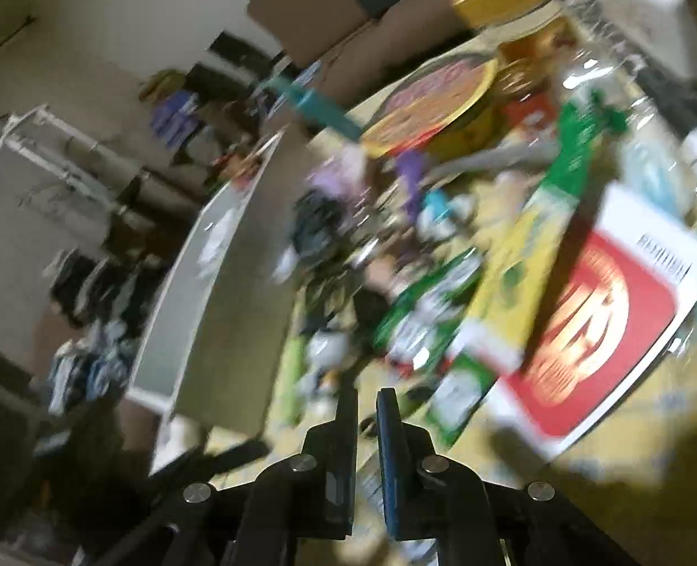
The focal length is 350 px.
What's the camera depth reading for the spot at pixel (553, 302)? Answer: The camera is 15.5 cm from the spot at pixel (553, 302).
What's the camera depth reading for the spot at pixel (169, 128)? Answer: The camera is 174.1 cm from the spot at pixel (169, 128).
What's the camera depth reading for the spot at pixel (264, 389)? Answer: The camera is 34.0 cm from the spot at pixel (264, 389).
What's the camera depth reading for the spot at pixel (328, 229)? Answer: The camera is 33.7 cm from the spot at pixel (328, 229).
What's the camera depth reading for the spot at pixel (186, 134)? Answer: The camera is 174.2 cm from the spot at pixel (186, 134).
